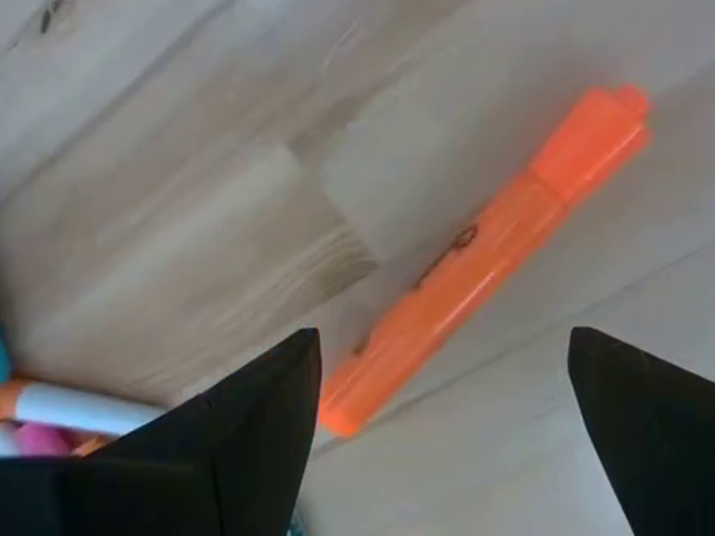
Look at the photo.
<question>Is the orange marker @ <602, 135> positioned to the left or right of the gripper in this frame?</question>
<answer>Right.</answer>
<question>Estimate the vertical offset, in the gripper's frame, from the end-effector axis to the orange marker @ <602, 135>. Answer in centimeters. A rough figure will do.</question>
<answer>4 cm up.</answer>
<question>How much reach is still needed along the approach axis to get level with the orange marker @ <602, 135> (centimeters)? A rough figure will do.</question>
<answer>2 cm.</answer>
